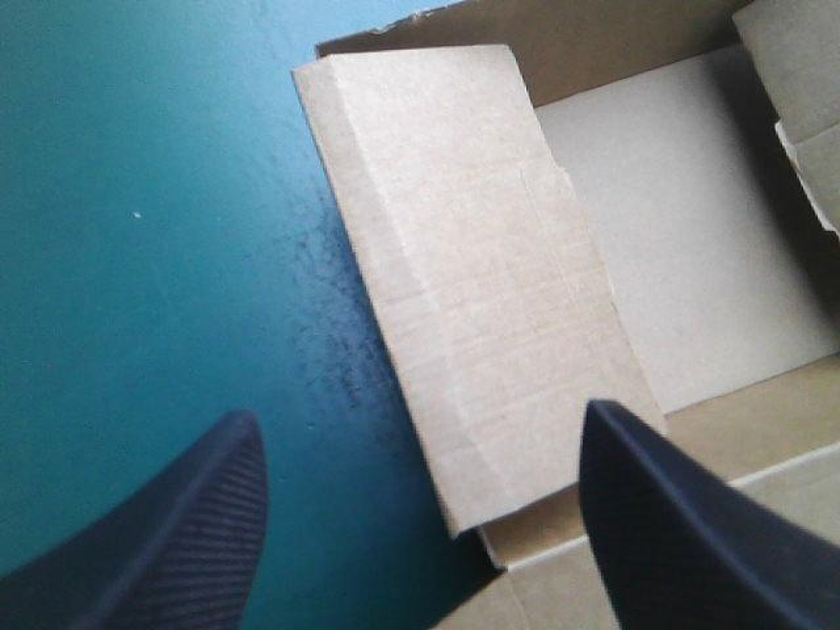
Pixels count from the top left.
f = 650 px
Q1. side-to-side offset of the box at <617, 239> from fingertips
Options: left 104 mm | right 104 mm
A1. right 104 mm

Q2. How far ahead, along the approach direction, is the box at <617, 239> from the gripper fingers?
Options: 377 mm | 217 mm | 124 mm
A2. 217 mm

